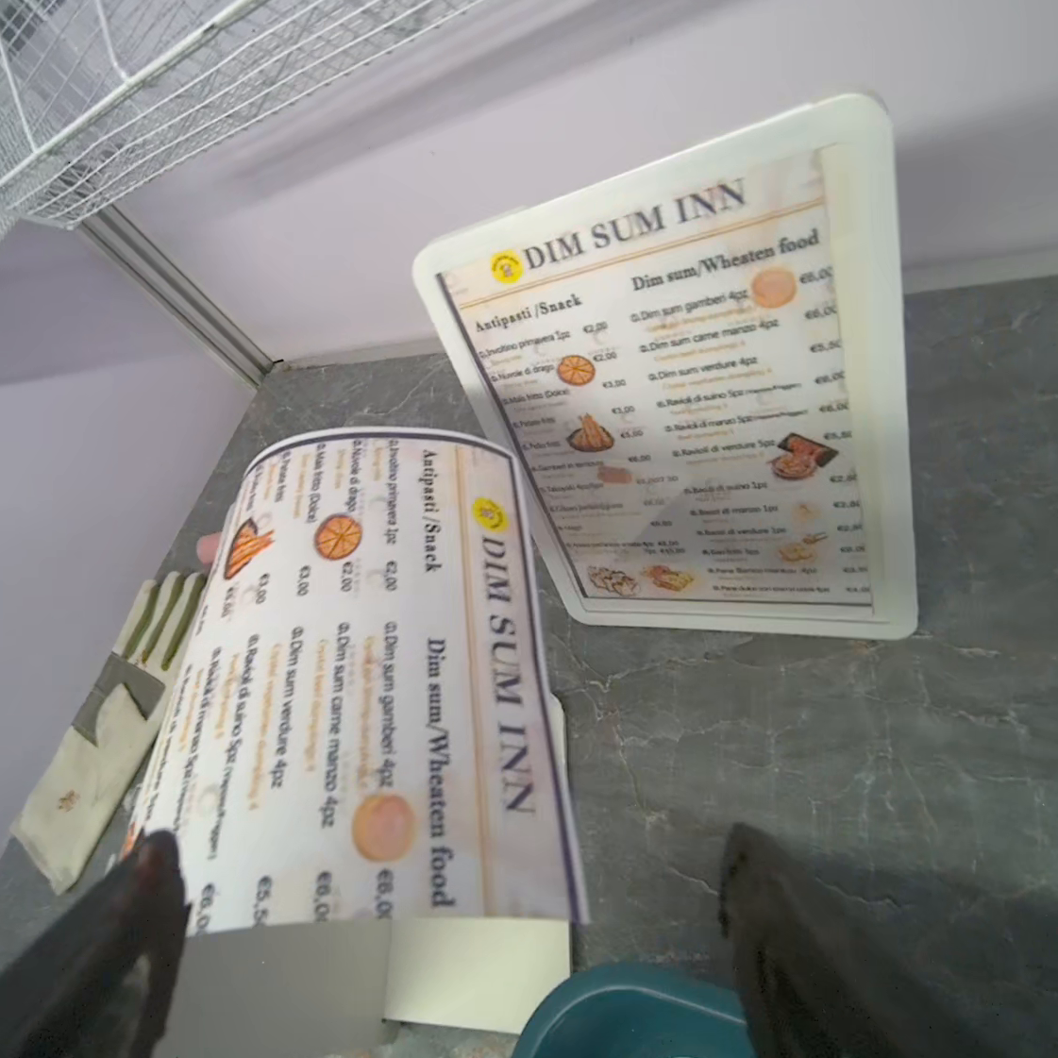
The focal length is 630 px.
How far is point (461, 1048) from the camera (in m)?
0.30
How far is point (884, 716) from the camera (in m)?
0.28
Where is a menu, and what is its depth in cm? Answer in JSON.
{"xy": [353, 788], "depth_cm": 14.9}
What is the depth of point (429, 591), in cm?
18.1
